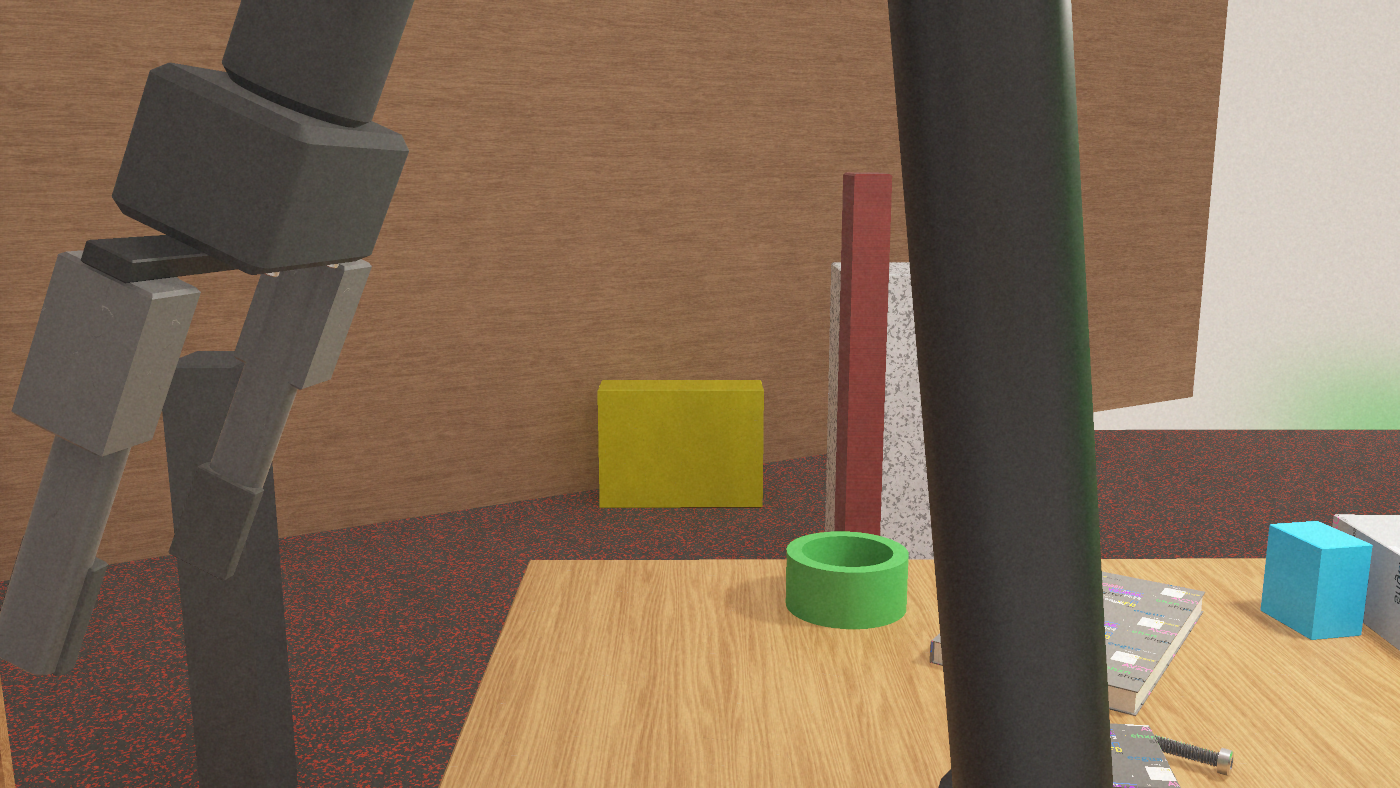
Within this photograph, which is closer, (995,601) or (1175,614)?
(995,601)

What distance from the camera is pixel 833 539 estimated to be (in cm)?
99.8

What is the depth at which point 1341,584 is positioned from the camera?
2.935 ft

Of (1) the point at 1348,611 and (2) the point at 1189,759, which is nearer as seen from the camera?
(2) the point at 1189,759

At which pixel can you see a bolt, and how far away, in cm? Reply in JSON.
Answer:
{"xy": [1199, 754], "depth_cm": 71.2}

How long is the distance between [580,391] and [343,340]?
12.948ft

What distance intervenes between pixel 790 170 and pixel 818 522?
146.3 cm

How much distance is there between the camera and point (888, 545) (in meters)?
0.974

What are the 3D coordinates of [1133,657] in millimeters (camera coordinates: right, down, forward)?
(312, 190, 828)

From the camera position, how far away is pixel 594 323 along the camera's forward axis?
14.119 feet

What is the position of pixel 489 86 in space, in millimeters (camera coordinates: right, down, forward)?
(-722, -1054, 3948)

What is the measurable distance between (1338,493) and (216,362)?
159.42 inches

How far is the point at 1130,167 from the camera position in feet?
18.232

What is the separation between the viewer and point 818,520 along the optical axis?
405.6cm

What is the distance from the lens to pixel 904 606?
0.947 meters

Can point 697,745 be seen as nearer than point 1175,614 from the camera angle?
Yes

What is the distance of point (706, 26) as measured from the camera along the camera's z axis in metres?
4.312

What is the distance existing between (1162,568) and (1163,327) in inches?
205.80
